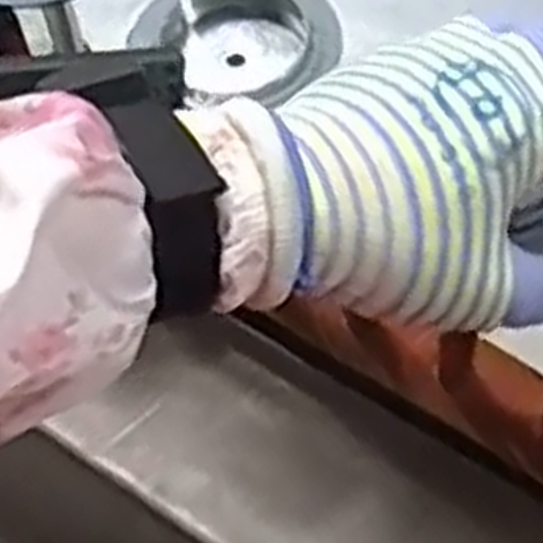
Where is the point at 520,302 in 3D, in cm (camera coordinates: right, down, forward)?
(8.0, 1.0, 40.4)

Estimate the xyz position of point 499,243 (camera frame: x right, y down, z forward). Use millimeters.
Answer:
(71, -9, 391)

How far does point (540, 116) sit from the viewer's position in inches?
15.53

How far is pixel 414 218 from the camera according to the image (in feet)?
1.26

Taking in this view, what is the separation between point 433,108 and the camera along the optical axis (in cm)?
39.2

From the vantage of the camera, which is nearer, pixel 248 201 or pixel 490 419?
pixel 248 201

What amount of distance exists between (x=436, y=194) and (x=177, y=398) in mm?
257

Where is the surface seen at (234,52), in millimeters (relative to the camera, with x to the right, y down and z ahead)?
(-15, -86, 488)

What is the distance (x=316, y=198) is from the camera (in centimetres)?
37.5

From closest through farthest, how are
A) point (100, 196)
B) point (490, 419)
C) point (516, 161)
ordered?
point (100, 196) < point (516, 161) < point (490, 419)

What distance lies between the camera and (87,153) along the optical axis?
32.7cm

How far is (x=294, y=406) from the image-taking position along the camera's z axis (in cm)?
60.5

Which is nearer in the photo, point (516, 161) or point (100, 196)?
point (100, 196)

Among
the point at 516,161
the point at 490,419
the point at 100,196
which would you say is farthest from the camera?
the point at 490,419

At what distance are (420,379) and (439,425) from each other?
22 mm

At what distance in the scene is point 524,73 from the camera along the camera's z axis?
1.326 feet

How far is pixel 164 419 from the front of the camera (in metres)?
0.60

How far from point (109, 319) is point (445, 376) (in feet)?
0.85

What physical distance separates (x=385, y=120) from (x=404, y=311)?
0.06 meters

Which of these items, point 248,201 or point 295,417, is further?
point 295,417

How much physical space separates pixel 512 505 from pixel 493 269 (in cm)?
20.5

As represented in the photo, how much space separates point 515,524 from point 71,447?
202 mm

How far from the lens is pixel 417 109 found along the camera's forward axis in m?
0.39
